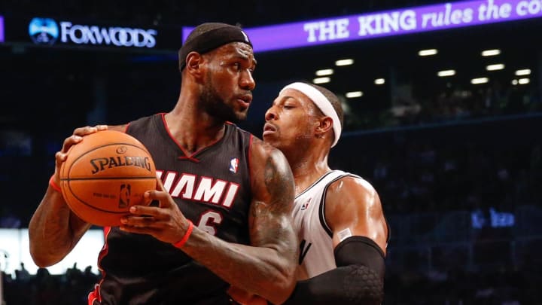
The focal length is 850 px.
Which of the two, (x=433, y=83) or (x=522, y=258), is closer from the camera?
(x=522, y=258)

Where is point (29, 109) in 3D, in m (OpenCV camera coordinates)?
(-6.73, -1.20, 23.72)

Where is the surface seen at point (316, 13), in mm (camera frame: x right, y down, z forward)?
(1229, -3758, 22953)

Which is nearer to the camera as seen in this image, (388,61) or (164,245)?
(164,245)

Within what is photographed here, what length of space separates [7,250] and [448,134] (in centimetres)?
1126

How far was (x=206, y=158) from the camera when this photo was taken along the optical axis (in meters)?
3.90

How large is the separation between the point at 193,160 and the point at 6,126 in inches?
824

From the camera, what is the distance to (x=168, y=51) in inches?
824

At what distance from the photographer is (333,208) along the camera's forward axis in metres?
4.74

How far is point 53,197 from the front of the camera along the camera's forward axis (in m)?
3.71

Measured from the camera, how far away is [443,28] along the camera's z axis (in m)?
20.9

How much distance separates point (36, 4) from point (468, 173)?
1174 cm

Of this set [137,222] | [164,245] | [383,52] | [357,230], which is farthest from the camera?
[383,52]

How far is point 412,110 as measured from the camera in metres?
22.7

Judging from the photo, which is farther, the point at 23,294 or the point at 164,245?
the point at 23,294

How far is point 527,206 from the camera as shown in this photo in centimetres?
1700

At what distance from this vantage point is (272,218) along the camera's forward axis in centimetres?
377

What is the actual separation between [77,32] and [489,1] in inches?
388

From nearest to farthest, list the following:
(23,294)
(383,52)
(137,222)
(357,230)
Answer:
1. (137,222)
2. (357,230)
3. (23,294)
4. (383,52)

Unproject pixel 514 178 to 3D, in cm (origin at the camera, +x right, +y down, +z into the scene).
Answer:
(558, 60, 1948)

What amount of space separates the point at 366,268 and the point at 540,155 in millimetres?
16641

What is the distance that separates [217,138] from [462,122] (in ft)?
60.9

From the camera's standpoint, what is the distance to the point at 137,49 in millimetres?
20578
